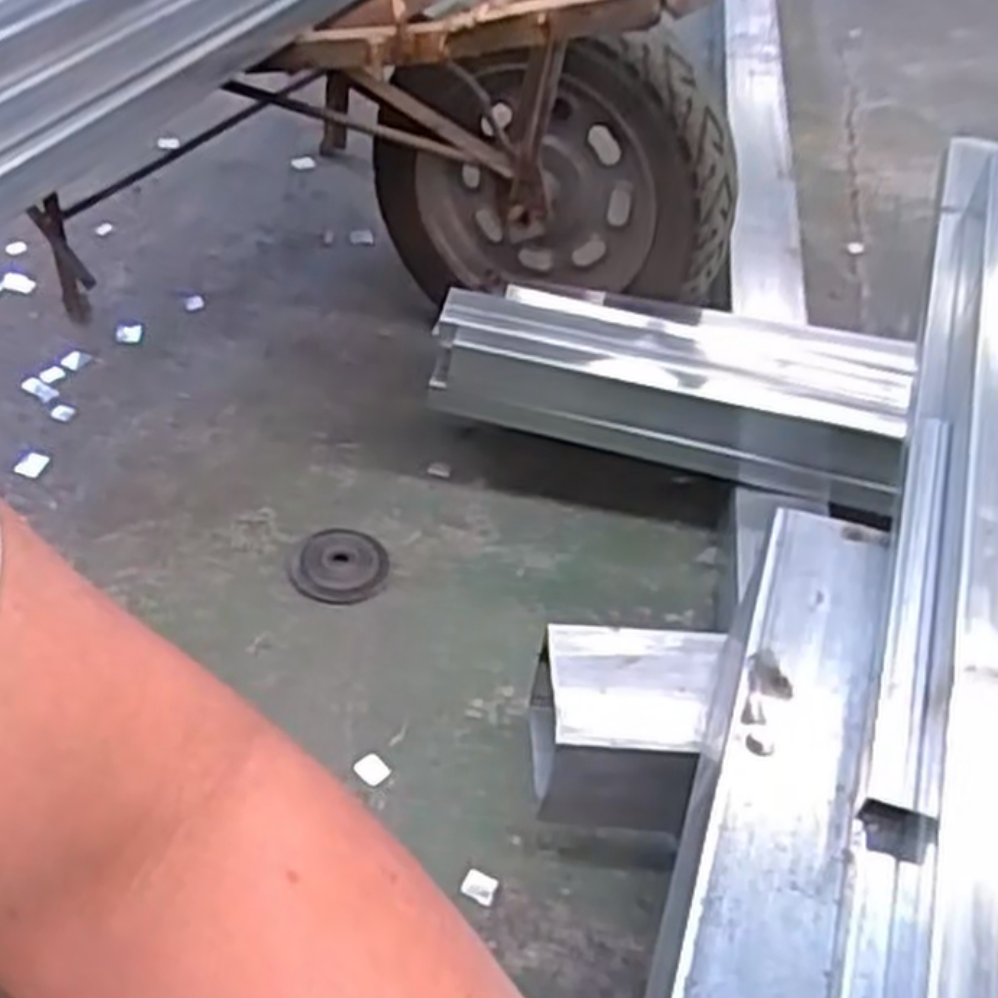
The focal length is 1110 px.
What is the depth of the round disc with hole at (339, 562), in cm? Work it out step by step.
Endpoints: (288, 569), (391, 569)
Real span ≈ 9.6 cm
Span in the image = 391 − 288 = 103 px
Depth = focal length × real span ÷ span in the image = 1110 × 9.6 ÷ 103 = 103.5 cm
